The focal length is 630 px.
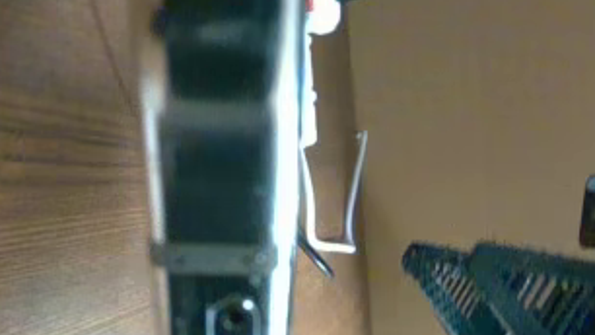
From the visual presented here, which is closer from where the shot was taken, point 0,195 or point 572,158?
point 0,195

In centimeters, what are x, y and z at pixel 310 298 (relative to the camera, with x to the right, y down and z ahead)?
(1.2, 13.7, 64.9)

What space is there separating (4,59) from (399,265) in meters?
0.76

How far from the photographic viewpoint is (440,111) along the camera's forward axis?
0.92 metres

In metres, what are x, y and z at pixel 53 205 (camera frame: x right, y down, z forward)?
(-0.107, 0.017, 0.269)

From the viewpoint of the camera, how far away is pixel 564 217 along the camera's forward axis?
0.86 metres

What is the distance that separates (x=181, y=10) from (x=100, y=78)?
0.29 m

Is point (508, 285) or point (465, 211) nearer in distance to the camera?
point (508, 285)

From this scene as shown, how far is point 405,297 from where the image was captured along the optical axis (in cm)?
93.3

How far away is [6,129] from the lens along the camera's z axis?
247mm

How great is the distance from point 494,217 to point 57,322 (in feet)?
2.40

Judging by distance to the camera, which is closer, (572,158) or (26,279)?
(26,279)

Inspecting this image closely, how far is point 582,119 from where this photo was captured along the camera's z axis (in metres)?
0.86

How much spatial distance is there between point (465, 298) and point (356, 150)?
603 mm

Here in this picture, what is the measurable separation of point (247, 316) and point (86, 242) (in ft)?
0.84

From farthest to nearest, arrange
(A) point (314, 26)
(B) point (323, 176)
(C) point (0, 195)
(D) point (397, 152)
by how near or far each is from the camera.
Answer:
(D) point (397, 152), (B) point (323, 176), (A) point (314, 26), (C) point (0, 195)

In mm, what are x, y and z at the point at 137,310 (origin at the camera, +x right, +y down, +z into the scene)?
(-85, 76, 325)

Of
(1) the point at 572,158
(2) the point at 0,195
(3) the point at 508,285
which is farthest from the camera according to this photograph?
(1) the point at 572,158

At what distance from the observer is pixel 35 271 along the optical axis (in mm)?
253

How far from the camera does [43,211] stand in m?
0.26

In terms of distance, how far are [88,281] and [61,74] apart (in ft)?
0.31

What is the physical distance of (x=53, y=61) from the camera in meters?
0.28

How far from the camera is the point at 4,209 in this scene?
24.0 centimetres
